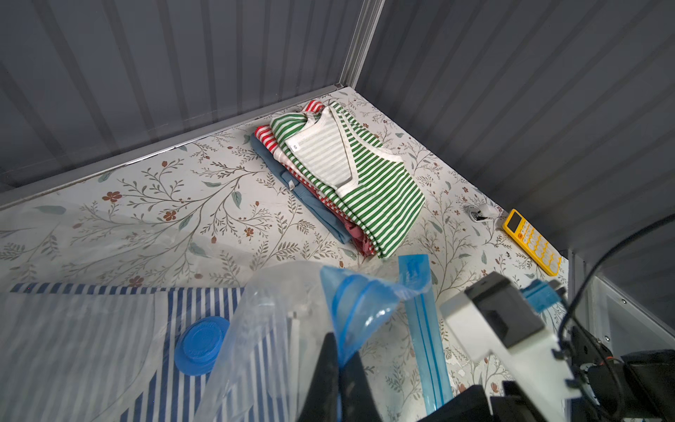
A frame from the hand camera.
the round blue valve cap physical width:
5 centimeters.
